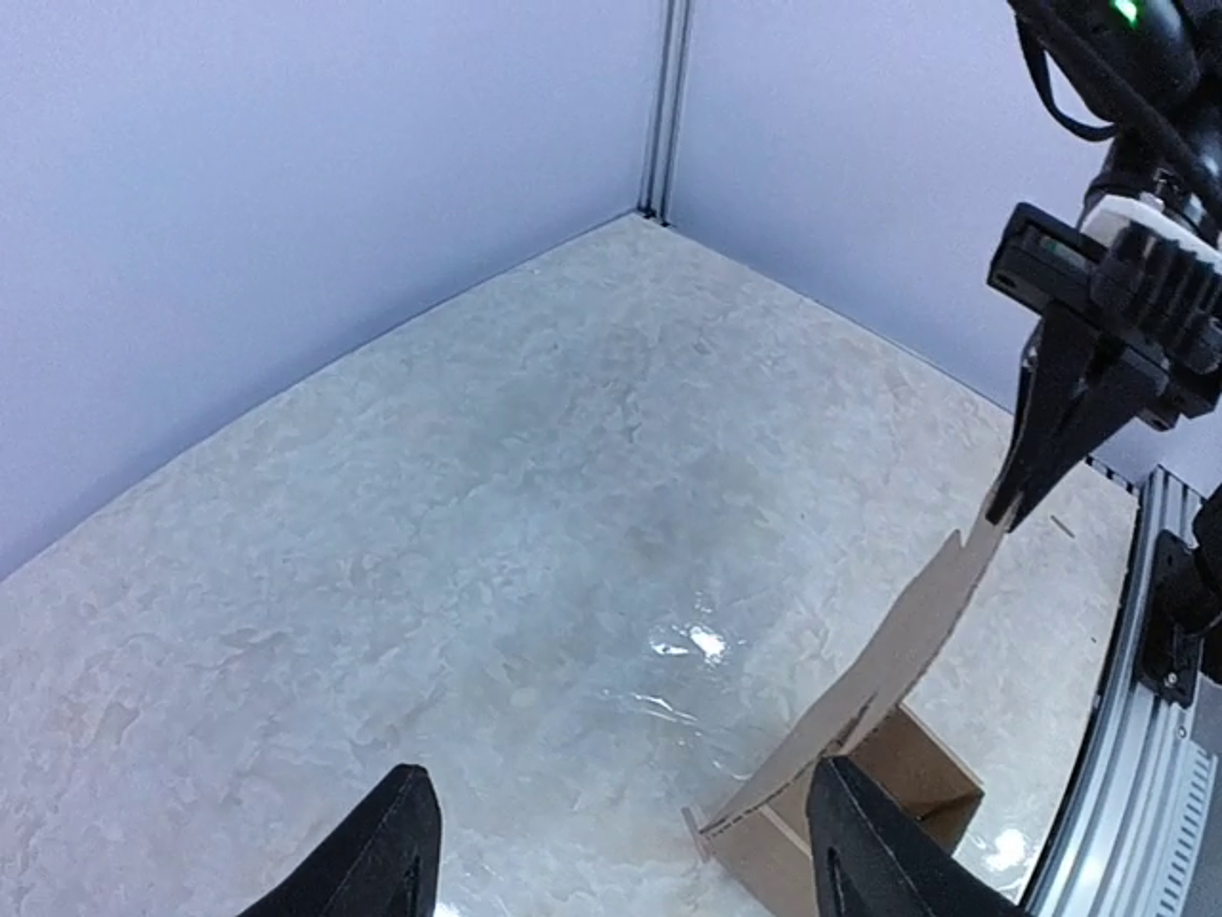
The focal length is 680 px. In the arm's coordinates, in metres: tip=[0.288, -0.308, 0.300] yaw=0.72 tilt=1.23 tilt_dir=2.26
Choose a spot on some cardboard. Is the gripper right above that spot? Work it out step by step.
Cardboard: pixel (757, 835)
Spot straight below the gripper: below the picture
Gap right in the picture ≈ 0.083 m
Gap up in the picture ≈ 0.040 m
Picture right, in the arm's axes = (cos(yaw), sin(yaw)) = (cos(0.72), sin(0.72)) = (0.752, 0.659)
Picture up, in the arm's axes = (-sin(yaw), cos(yaw)) = (-0.659, 0.752)
Move = gap right × picture right + gap up × picture up = 0.083 × (0.752, 0.659) + 0.040 × (-0.659, 0.752) = (0.036, 0.085) m
Goal = tip + move = (0.288, -0.308) + (0.036, 0.085) = (0.324, -0.223) m
Length of the move = √(0.036² + 0.085²) = 0.092 m
Lined up (within 0.02 m)? 0.092 ≥ 0.02, so no
